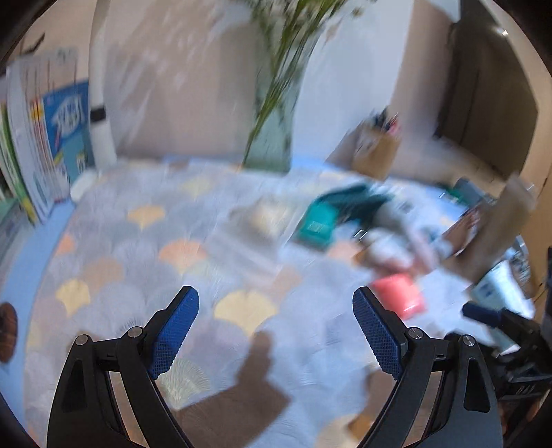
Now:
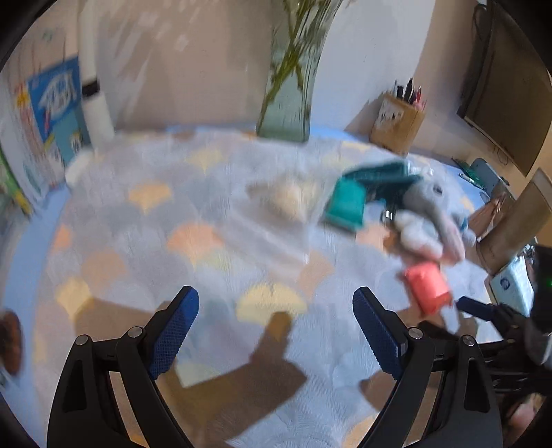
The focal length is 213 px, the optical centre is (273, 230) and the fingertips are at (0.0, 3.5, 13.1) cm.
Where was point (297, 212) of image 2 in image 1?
[270, 230]
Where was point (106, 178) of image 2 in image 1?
[108, 198]
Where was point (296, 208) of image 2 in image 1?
[268, 227]
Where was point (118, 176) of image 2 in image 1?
[119, 197]
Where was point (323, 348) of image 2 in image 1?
[292, 349]
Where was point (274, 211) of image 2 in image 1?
[250, 230]
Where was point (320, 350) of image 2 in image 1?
[289, 350]
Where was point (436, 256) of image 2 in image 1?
[404, 268]
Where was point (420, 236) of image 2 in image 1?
[388, 250]
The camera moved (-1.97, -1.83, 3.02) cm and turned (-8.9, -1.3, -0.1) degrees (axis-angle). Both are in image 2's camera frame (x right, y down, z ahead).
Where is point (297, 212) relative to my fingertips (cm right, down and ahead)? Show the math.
Same point in image 1: (270, 230)
Lens distortion: small
Corrected for the turn = (270, 230) rotated by (8.9, 1.3, 0.1) degrees = (275, 197)
Disparity in x = 275 − 297 = -22 px
Pixels from centre = 275 − 273 = 2 px
Depth = (focal length × move right − pixels from centre × move ahead) / disparity = (213 × (-1.97) − 2 × 3.02) / (-22) = (-419.61 − 6.04) / (-22) = -425.65 / (-22) = 19.3 cm
Right of the camera = (x − centre x) × depth / focal length = (297 − 273) × 19.3 / 213 = 2.2 cm
Down from the camera = (y − centre y) × depth / focal length = (212 − 230) × 19.3 / 213 = -1.6 cm
Offset = (right, down, depth) − fingertips = (2.2, -1.6, 19.3) − (0.0, 3.5, 13.1) = (2.2, -5.1, 6.2) cm
Between the fingers? no
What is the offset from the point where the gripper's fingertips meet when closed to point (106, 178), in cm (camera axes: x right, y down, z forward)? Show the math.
Same point in image 1: (108, 198)
Lens distortion: too large to triangulate
Depth ≈ 21.7 cm
Right of the camera ≈ -22.8 cm
Down from the camera ≈ -7.0 cm
Offset = (right, down, depth) − fingertips = (-22.8, -7.0, 21.7) − (0.0, 3.5, 13.1) = (-22.8, -10.5, 8.6) cm
Between the fingers? no
